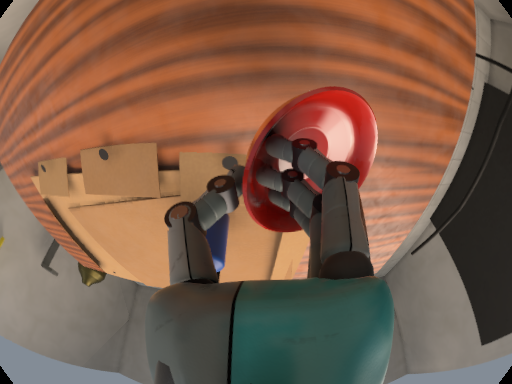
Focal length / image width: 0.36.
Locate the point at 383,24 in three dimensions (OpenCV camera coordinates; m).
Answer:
(0.160, -0.211, 0.125)

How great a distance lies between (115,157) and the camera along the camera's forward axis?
0.813 ft

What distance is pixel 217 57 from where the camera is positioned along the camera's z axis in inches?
6.84

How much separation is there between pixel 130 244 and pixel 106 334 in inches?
129.49

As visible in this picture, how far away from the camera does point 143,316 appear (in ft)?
7.975

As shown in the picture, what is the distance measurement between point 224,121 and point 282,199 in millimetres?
156

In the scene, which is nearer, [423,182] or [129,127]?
[129,127]

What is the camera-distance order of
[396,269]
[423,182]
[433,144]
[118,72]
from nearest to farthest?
[118,72] < [433,144] < [423,182] < [396,269]

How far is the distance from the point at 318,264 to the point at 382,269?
3.319 meters

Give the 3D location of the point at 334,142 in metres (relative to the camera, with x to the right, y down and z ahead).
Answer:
(0.060, -0.038, 0.132)

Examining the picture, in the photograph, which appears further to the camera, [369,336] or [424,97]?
[424,97]

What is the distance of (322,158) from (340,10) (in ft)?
0.696

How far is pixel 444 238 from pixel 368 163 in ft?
7.801

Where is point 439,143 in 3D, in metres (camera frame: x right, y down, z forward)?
(0.353, -0.093, 0.225)

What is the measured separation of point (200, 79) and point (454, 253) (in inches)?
97.42

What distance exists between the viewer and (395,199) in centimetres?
32.0

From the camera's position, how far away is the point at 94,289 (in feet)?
5.958

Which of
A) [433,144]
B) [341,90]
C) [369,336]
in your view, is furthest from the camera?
[433,144]

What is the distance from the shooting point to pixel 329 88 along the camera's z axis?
0.078 meters

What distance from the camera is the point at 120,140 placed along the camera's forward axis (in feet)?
0.780

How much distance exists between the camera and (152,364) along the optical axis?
0.031 metres

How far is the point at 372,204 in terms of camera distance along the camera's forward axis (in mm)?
329

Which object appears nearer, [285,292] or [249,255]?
[285,292]
